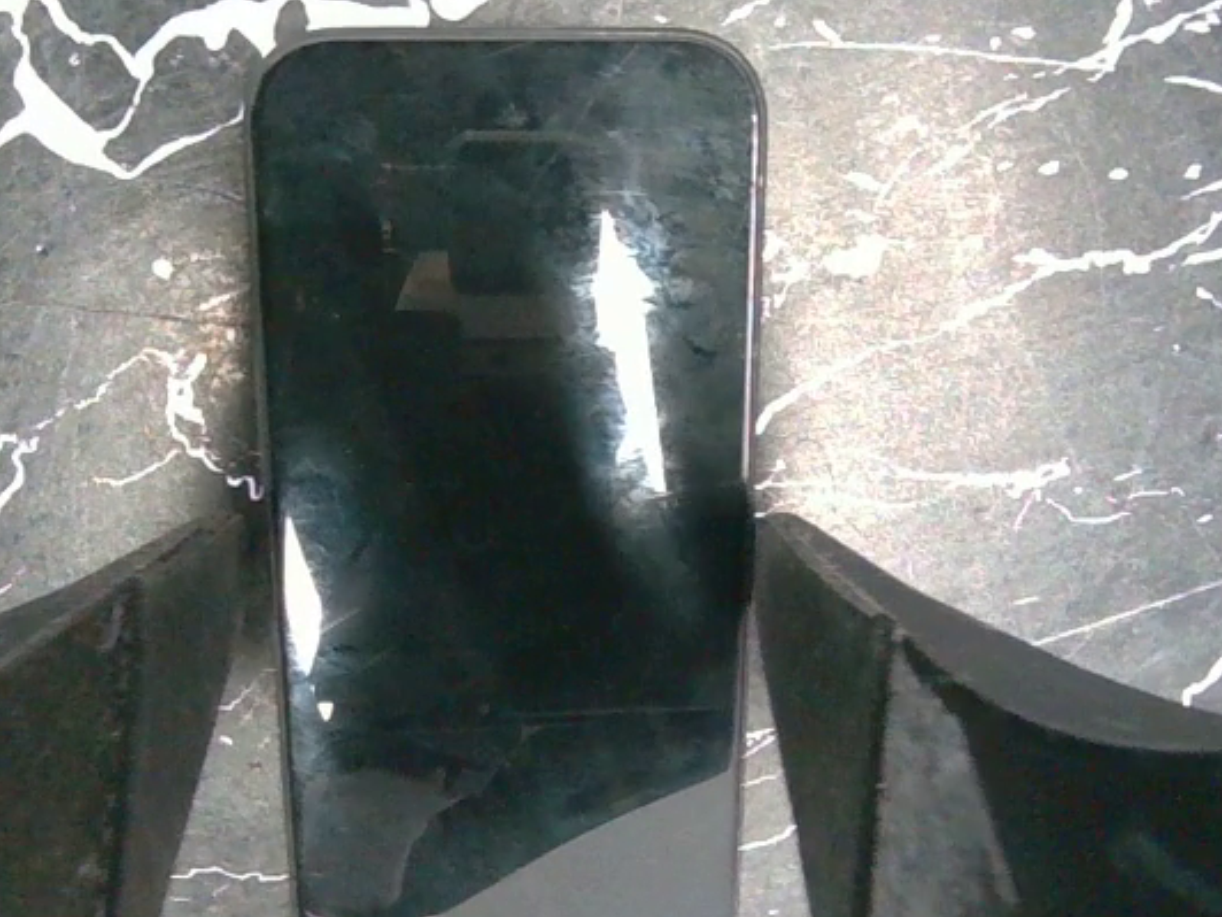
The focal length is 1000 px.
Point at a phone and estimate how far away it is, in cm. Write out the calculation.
Pixel: (506, 180)
Edges: (269, 492), (749, 492)
Size in the image = 749 − 269 = 480 px
Actual size ≈ 7.0 cm
Depth = focal length × actual size ÷ size in the image = 1000 × 7.0 ÷ 480 = 14.6 cm
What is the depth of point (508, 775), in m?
0.155
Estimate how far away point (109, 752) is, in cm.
10.1
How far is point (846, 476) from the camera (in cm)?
15.4
